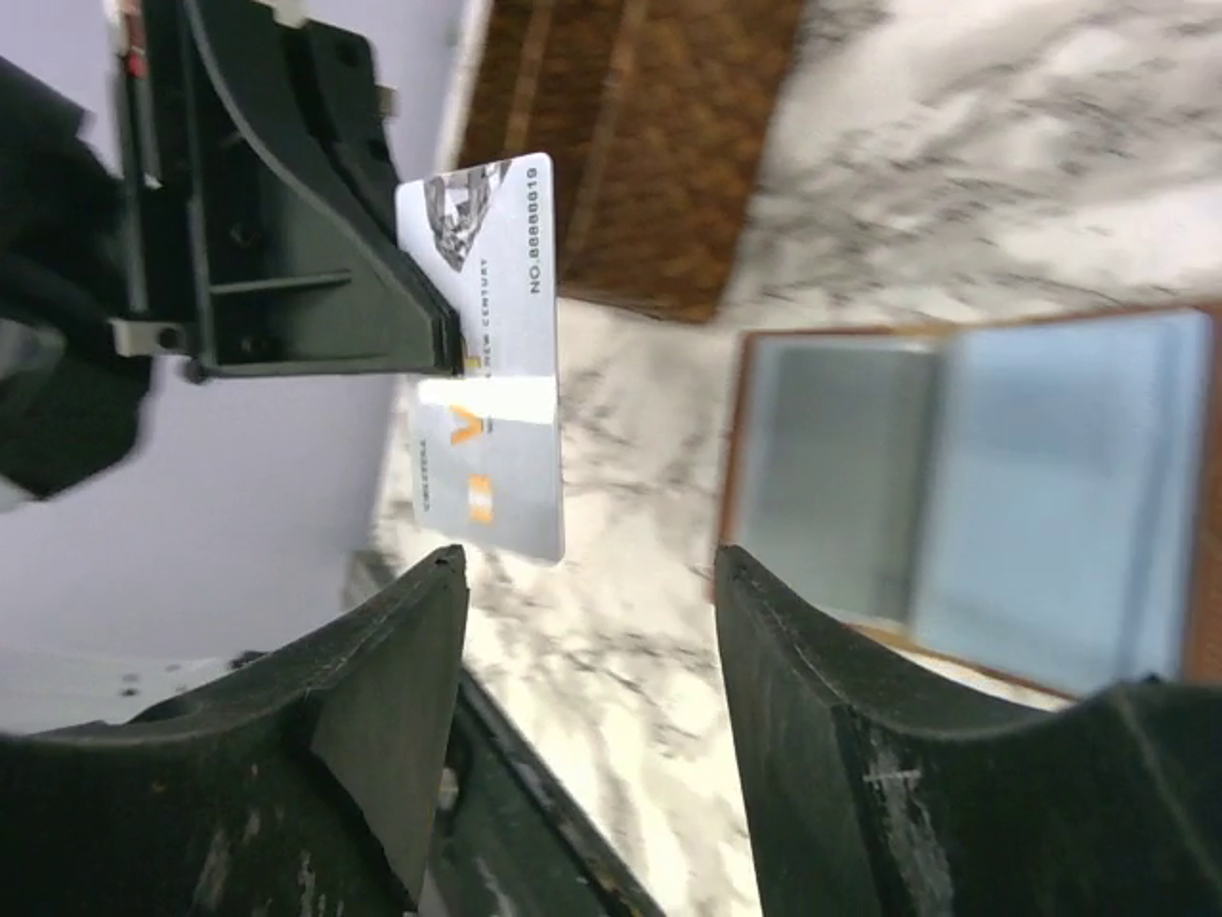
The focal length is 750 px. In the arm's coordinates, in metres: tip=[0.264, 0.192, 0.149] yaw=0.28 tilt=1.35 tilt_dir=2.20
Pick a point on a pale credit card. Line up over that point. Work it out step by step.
Pale credit card: pixel (472, 224)
Going straight down, the gripper lands at: (956, 596)
Error right in the picture ≈ -0.008 m
Error up in the picture ≈ 0.073 m
Picture right, in the arm's axes = (cos(yaw), sin(yaw)) = (cos(0.28), sin(0.28)) = (0.961, 0.276)
Picture up, in the arm's axes = (-sin(yaw), cos(yaw)) = (-0.276, 0.961)
Move = error right × picture right + error up × picture up = -0.008 × (0.961, 0.276) + 0.073 × (-0.276, 0.961) = (-0.028, 0.068) m
Goal = tip + move = (0.264, 0.192) + (-0.028, 0.068) = (0.236, 0.260) m
Distance to move = √((-0.028)² + 0.068²) = 0.074 m
Lined up to begin with (within 0.02 m)? 0.074 ≥ 0.02, so no
